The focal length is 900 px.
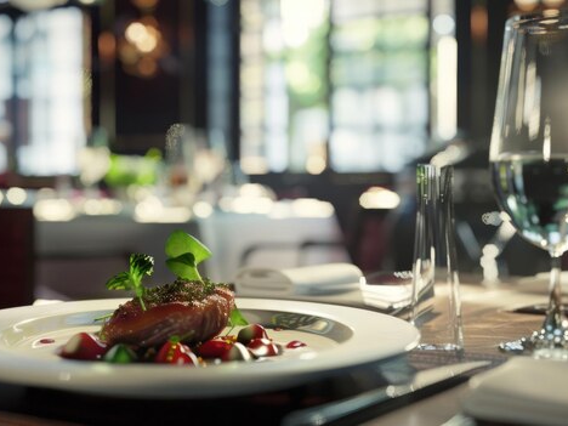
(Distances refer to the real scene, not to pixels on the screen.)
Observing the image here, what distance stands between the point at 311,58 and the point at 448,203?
7.38 metres

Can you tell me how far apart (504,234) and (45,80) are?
5.86m

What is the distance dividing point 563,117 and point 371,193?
6.94 meters

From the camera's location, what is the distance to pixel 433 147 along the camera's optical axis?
7226mm

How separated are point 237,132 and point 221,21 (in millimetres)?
1104

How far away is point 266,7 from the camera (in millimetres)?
8359

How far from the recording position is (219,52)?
863cm

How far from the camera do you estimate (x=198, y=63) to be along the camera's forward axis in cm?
870

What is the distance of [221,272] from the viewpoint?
377 cm

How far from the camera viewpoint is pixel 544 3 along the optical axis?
22.8ft

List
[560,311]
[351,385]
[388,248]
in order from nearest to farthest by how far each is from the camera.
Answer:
1. [351,385]
2. [560,311]
3. [388,248]

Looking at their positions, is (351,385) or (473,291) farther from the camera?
(473,291)

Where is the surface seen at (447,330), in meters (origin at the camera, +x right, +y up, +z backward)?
(0.14, -0.10, -0.77)

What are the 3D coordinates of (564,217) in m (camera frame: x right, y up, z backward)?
(0.23, 0.00, -0.76)

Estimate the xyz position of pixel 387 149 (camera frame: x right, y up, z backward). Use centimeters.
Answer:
(89, 54, -773)

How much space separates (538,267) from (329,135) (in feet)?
8.93

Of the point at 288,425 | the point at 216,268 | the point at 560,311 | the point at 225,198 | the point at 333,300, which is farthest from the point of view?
the point at 225,198

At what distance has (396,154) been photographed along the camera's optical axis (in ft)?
25.3

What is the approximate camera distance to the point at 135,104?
909 centimetres

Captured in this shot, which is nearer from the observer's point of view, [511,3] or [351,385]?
[351,385]

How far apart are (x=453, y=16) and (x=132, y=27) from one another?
11.2 feet

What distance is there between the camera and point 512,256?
598 cm

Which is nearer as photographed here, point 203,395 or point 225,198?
point 203,395
